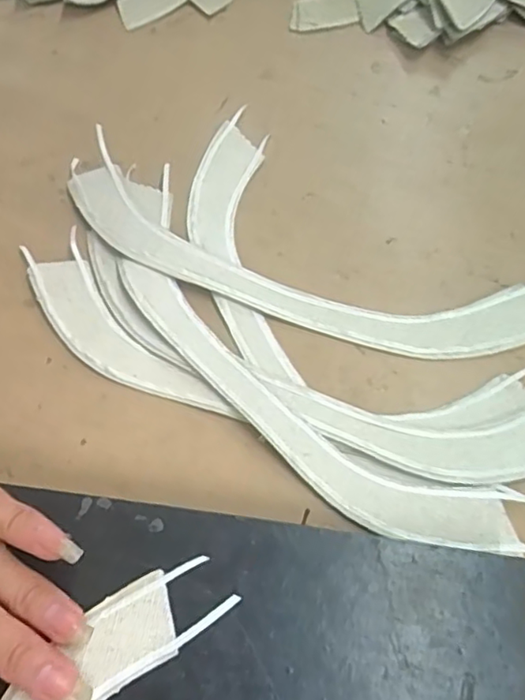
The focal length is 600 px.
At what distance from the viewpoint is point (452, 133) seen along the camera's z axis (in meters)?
0.360

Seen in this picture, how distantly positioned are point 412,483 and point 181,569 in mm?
102

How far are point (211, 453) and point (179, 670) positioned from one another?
90 mm

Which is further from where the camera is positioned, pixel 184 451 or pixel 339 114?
pixel 339 114

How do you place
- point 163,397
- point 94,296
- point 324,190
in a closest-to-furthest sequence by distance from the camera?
point 163,397 < point 94,296 < point 324,190

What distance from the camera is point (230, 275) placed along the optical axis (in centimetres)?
30.0

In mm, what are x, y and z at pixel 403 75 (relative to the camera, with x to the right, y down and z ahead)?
(84, -164, 390)

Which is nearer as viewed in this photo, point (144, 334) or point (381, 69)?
point (144, 334)

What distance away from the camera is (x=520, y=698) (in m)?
0.191

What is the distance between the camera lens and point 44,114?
36.7 centimetres

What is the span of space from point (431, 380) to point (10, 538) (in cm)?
18.9

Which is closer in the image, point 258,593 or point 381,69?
point 258,593

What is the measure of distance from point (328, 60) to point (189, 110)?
94mm

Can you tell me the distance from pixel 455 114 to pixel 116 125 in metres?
0.195

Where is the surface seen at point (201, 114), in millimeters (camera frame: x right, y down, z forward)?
(-36, -134, 367)

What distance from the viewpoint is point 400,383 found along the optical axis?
278 mm

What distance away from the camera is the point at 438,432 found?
0.855ft

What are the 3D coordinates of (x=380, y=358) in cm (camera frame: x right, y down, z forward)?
(5.4, 0.5, 28.3)

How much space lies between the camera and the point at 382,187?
1.117ft

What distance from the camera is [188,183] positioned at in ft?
1.097

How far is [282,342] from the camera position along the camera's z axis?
0.945 ft

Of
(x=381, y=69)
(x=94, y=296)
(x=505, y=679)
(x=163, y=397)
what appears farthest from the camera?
(x=381, y=69)

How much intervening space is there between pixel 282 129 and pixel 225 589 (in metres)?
0.261
